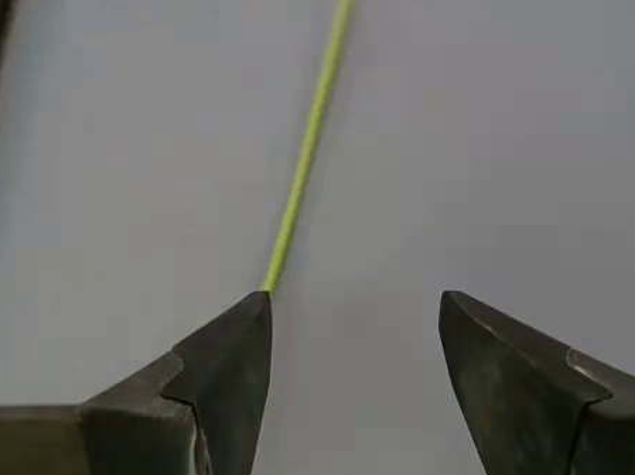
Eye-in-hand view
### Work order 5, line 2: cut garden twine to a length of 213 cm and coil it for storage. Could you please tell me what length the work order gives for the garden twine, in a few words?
213 cm

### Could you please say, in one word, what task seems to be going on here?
Picking

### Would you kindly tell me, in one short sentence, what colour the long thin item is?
It is yellowish green.

### Determine whether the gripper is lined up with the green stem located at (307, 139) to a tolerance of 4.5 centimetres. True or false?
True

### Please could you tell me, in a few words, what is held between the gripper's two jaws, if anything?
Nothing between the jaws

